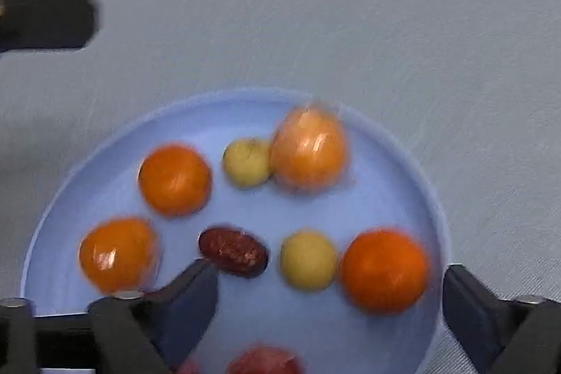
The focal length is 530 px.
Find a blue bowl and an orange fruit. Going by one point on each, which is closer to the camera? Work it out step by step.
Blue bowl: at (364, 361), depth ≈ 20.6 cm
Orange fruit: at (173, 177), depth ≈ 24.4 cm
Compare the depths: 20.6 < 24.4
Closer: blue bowl
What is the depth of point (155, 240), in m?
0.232
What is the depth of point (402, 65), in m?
0.320
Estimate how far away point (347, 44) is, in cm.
33.6
